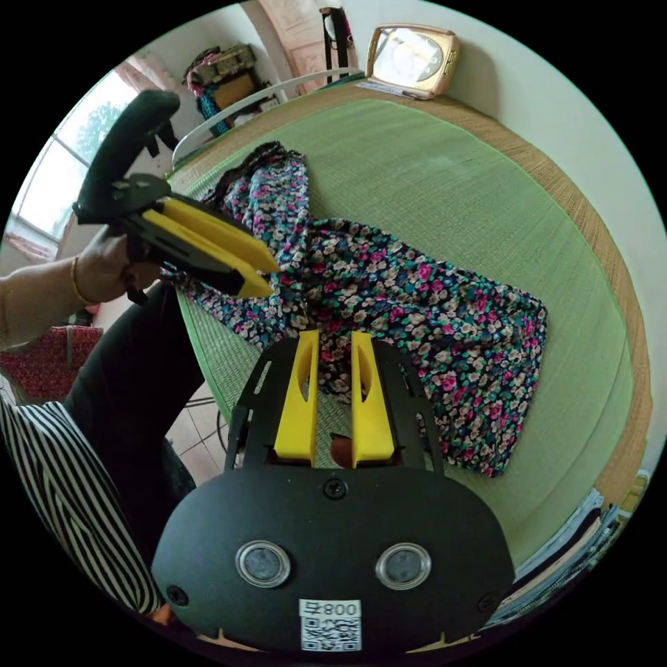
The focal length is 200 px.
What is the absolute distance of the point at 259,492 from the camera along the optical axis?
1.66 inches

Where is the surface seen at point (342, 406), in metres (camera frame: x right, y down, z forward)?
(0.008, 0.061, 0.181)

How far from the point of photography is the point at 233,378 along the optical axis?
0.656ft

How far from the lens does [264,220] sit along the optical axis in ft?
0.680

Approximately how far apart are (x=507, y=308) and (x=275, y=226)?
0.281 m

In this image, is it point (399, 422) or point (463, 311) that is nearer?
point (399, 422)

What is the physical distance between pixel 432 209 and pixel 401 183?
65 mm

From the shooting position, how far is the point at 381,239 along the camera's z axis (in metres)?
0.193

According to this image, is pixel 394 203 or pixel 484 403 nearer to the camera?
pixel 484 403

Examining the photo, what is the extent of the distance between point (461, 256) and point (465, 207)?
0.312ft

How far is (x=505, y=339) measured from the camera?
0.497ft

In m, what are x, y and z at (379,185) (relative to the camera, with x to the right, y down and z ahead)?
(0.062, -0.220, 0.220)

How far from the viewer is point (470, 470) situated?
0.152 m

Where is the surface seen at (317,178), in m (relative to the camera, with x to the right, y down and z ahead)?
(-0.026, -0.248, 0.237)

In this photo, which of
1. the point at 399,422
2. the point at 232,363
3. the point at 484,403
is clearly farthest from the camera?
the point at 232,363

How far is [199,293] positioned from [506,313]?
0.367 m

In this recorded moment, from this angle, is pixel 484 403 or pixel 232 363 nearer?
pixel 484 403

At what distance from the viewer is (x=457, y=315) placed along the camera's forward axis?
17.1 cm

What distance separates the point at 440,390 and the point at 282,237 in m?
0.234

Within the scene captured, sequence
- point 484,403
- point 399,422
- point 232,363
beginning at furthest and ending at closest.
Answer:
point 232,363
point 484,403
point 399,422

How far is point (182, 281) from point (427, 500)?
1.074ft

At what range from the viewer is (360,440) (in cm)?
6.4

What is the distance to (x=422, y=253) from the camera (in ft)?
0.622
